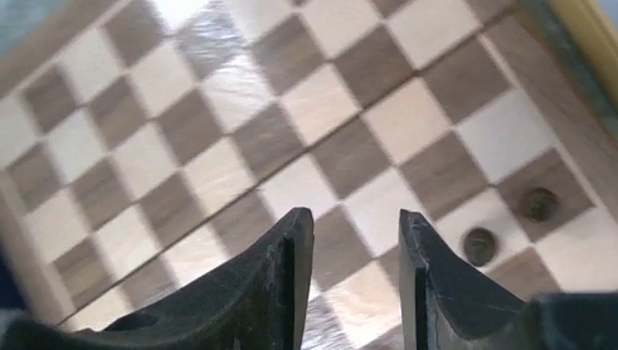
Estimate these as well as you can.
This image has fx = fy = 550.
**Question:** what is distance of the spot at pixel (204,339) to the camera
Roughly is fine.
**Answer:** That's 65 mm.

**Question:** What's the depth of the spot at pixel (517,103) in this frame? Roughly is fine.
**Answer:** The camera is 223 mm from the spot at pixel (517,103).

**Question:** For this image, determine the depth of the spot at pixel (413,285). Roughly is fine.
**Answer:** Approximately 95 mm.

